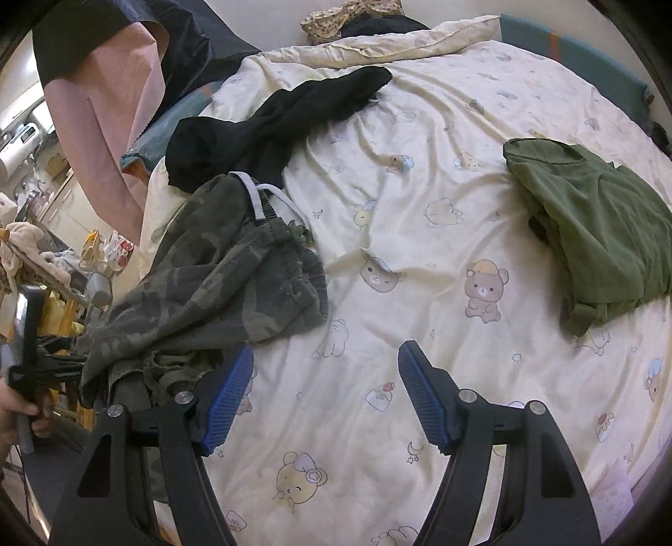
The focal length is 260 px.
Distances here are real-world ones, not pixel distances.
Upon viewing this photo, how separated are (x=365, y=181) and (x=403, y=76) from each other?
45.5 centimetres

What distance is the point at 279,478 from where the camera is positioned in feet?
0.653

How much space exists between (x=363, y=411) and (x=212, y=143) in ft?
1.910

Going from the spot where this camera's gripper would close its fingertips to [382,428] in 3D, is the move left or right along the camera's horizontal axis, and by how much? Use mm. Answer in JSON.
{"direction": "right", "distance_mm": 51}

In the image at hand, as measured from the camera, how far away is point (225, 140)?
1.294 ft

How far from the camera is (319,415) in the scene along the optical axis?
23.1cm

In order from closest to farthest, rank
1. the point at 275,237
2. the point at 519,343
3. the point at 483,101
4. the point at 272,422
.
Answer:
1. the point at 519,343
2. the point at 272,422
3. the point at 275,237
4. the point at 483,101

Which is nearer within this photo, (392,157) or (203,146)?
(392,157)

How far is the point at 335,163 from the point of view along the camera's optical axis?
1.410 ft

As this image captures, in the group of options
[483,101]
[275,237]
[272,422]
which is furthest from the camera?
[483,101]

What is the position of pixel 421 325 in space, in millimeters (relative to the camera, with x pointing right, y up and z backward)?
(98, -46, -248)

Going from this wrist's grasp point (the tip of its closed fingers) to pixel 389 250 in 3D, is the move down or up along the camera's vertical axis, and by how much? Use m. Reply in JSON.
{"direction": "up", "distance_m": 0.071}

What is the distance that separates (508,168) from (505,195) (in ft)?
0.219

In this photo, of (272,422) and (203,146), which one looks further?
(203,146)

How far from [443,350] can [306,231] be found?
241 mm

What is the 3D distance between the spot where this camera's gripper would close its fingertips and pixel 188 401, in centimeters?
7.5

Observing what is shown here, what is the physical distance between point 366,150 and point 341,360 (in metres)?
0.361

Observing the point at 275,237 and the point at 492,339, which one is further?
the point at 275,237

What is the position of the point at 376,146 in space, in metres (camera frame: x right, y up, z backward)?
(0.092, 0.241, -0.419)

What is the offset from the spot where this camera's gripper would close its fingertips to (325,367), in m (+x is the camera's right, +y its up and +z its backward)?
(-0.001, -0.056, -0.131)

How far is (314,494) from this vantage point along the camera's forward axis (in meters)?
0.178

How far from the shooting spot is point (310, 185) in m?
0.421

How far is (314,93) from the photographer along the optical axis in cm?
43.5

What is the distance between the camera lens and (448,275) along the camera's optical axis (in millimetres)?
262

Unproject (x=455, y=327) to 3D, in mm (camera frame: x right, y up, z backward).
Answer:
(130, -48, -231)

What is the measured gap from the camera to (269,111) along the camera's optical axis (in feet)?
1.477

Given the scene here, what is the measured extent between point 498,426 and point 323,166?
1.495ft
